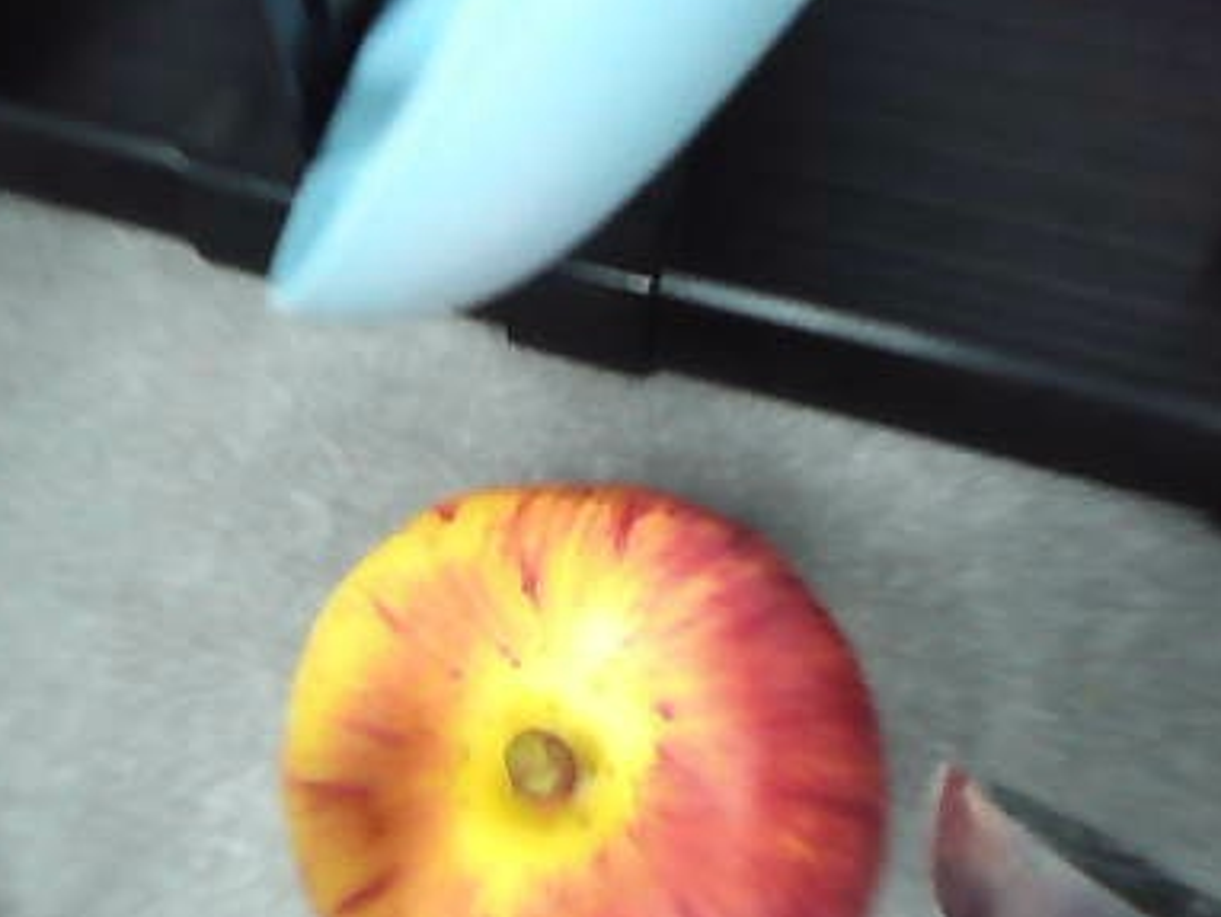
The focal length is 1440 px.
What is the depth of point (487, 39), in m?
0.115
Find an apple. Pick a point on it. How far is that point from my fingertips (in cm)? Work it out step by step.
Where the fingertips would meet: at (443, 803), depth: about 13.4 cm
Apple: at (586, 793), depth: about 14.9 cm
Forward = object depth - fingertip depth = 14.9 - 13.4 = 1.5 cm
Right of the fingertips: about 1.5 cm
Down from the fingertips: about 0.2 cm
Straight-line distance = sqrt(forward^2 + right^2 + down^2) = sqrt(1.5^2 + 1.5^2 + 0.2^2) = 2.1 cm
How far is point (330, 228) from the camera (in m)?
0.143
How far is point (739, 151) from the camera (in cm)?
23.5
